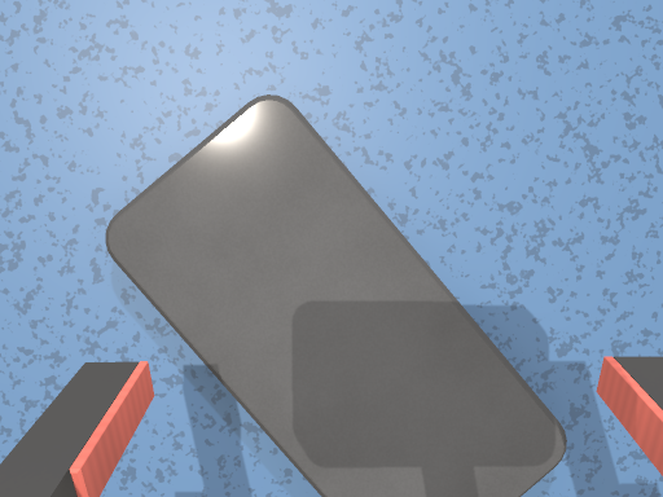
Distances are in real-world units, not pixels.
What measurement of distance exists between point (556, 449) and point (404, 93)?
11.7 cm

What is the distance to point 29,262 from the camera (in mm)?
144

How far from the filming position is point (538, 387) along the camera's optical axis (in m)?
0.152

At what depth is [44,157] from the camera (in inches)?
5.64

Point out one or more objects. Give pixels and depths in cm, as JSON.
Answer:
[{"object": "phone", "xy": [329, 320], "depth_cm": 14.0}]

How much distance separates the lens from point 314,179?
0.454 ft

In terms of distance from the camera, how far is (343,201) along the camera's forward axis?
0.139m

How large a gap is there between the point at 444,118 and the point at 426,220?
0.105ft

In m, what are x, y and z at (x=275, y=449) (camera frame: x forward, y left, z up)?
(0.149, 0.018, -0.063)

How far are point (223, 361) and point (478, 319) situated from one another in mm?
79

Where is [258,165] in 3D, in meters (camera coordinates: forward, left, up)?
(0.138, 0.021, 0.024)

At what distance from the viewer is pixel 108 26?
0.143 metres

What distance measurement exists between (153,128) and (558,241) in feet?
0.425

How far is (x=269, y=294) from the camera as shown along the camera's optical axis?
13.9 cm

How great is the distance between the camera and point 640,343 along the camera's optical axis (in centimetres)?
15.2
